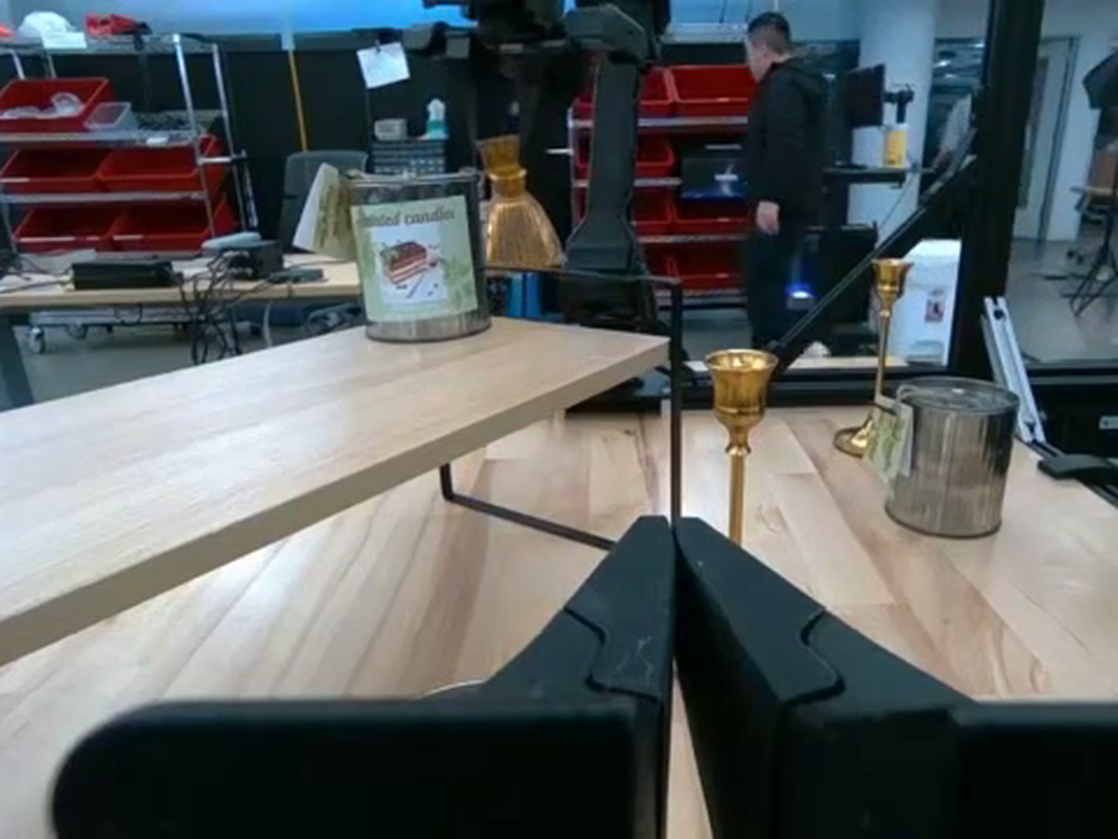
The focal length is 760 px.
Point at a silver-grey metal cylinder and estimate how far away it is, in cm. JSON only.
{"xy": [949, 485], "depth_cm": 49.6}
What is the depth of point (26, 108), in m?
3.316
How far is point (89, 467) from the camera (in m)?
0.267
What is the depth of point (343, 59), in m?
3.388
